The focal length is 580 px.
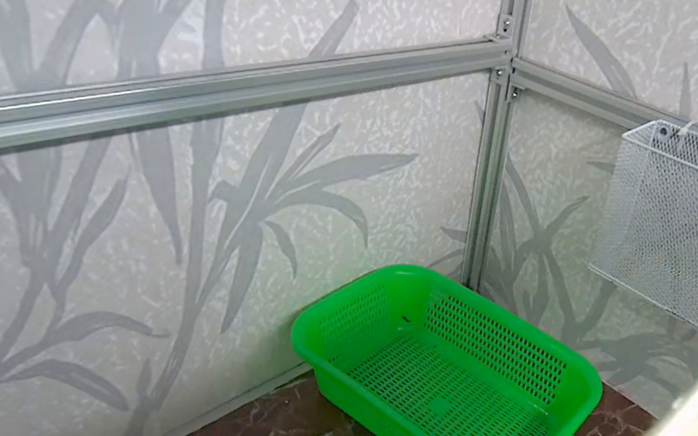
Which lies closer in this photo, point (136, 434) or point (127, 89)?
point (127, 89)

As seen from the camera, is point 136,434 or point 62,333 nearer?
point 62,333

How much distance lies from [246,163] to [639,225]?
482 mm

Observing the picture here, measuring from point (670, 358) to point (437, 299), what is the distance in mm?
368

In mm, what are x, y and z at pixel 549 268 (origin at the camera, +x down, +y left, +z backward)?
(78, -338, -945)

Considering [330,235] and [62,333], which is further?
[330,235]

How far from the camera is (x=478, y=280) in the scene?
1074 millimetres

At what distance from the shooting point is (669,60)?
723 mm

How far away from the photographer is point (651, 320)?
80.9cm

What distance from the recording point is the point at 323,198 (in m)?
0.818

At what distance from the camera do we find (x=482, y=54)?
2.862 feet

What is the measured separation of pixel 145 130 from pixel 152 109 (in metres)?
0.032

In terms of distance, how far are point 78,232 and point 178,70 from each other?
6.90 inches

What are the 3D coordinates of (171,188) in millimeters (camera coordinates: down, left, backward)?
(-23, 178, -684)

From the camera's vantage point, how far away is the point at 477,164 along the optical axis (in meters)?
0.994

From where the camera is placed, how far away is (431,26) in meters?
0.831

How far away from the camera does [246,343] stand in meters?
0.822

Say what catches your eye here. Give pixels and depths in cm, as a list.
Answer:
- green basket (358, 327): 86.7 cm
